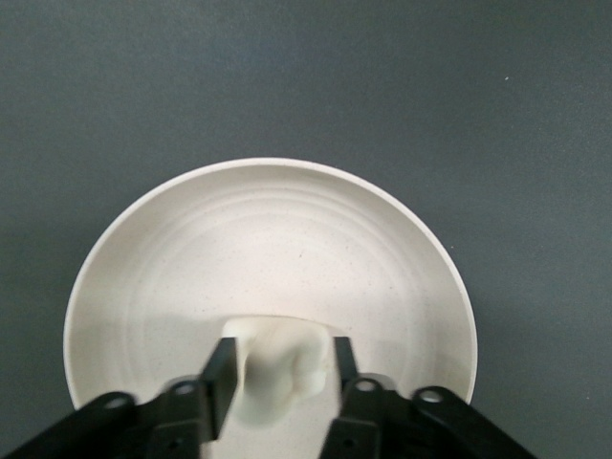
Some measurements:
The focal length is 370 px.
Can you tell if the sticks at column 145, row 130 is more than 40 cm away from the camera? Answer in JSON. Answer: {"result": null}
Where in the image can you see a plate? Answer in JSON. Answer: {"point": [144, 277]}
